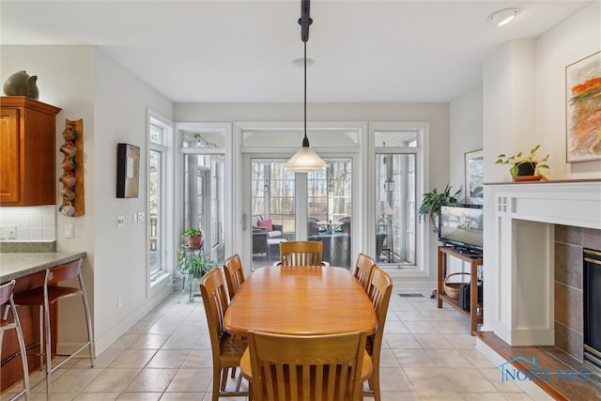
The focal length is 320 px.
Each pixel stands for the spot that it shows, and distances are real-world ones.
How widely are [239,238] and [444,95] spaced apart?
3.34 m

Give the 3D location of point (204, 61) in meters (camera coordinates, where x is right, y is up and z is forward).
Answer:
(-0.93, 1.35, 3.09)

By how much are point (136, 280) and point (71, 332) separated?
786 mm

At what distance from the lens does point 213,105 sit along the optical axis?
4480 millimetres

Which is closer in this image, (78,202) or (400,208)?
(78,202)

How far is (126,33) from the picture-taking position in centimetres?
256

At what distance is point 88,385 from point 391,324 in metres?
2.74

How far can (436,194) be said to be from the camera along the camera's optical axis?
13.8ft

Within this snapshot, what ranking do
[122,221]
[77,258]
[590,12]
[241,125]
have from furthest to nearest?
[241,125] → [122,221] → [77,258] → [590,12]

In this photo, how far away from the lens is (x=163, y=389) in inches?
90.4

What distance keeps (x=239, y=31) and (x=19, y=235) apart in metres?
2.54

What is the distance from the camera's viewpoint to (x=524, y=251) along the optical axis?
262 centimetres

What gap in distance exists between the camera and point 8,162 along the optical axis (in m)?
2.44

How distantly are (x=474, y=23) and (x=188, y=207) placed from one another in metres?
4.01

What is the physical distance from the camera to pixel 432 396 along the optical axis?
220 centimetres

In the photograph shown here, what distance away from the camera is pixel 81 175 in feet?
9.03

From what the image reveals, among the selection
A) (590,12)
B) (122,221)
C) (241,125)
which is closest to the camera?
(590,12)

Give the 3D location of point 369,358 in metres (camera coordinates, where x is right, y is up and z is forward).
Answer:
(0.39, -0.90, 1.81)

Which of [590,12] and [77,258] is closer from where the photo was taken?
[590,12]

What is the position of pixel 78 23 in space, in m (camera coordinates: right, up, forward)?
(-1.69, 1.34, 2.42)

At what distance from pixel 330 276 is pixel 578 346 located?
6.26 feet

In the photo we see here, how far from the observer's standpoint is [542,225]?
2611 mm

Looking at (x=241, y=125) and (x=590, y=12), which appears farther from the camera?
(x=241, y=125)
